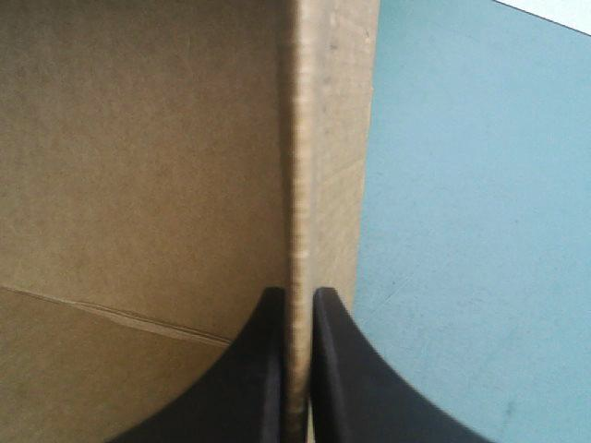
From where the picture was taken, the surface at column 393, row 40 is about 44.9 centimeters away.
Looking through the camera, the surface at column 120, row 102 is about 17.1 centimeters away.
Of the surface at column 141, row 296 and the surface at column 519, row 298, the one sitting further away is the surface at column 519, row 298.
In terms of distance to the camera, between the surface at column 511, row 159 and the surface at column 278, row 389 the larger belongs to the surface at column 511, row 159.
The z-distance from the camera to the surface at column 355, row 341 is 9.1 centimeters.
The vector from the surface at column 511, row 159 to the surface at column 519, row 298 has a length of 12.2 centimeters.
